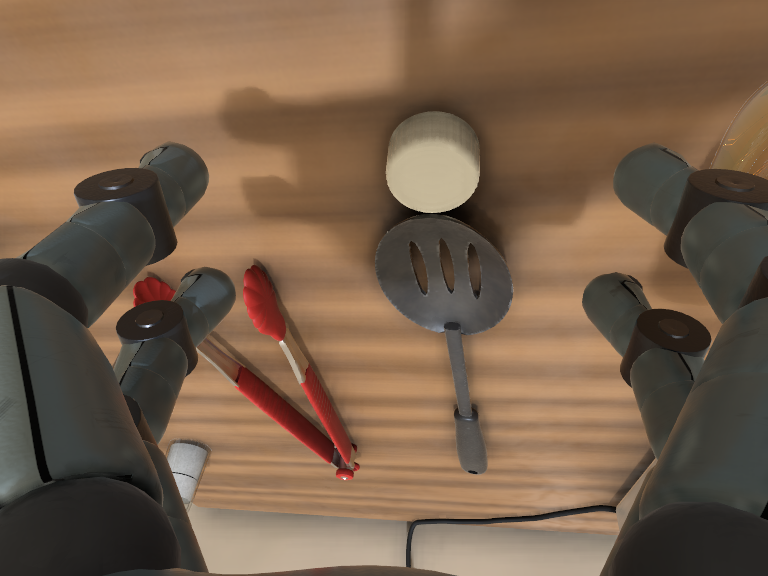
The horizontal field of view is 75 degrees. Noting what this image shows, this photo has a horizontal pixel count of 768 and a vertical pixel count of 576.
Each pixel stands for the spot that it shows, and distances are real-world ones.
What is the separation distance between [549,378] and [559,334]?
0.053 metres

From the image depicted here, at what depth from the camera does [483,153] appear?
20.1cm

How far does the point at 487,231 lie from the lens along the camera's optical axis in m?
0.234

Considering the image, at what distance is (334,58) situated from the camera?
17.6 centimetres

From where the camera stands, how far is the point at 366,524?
682 millimetres

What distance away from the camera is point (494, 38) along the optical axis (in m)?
0.165

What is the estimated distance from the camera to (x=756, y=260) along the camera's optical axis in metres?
0.078

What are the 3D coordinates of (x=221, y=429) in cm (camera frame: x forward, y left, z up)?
(46.2, 15.0, -13.1)

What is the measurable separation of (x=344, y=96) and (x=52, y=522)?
17.1 cm

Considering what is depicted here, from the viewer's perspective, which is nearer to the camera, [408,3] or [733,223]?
[733,223]

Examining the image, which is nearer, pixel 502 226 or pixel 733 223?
pixel 733 223

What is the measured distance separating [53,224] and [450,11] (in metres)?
0.223

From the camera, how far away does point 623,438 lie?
0.397 metres

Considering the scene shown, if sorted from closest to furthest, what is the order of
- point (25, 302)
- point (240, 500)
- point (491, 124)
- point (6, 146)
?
point (25, 302), point (491, 124), point (6, 146), point (240, 500)

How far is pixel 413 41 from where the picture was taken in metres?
0.169

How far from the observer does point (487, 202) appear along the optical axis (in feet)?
0.723

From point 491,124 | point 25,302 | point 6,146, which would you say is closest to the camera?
point 25,302

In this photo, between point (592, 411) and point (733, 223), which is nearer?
point (733, 223)

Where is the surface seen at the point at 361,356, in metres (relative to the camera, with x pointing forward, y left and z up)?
(0.335, 0.015, -0.046)

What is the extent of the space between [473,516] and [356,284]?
1.489ft

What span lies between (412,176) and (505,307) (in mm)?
93

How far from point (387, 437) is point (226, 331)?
0.187 meters

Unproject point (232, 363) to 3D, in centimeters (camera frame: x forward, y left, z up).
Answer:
(33.8, 10.2, -5.1)
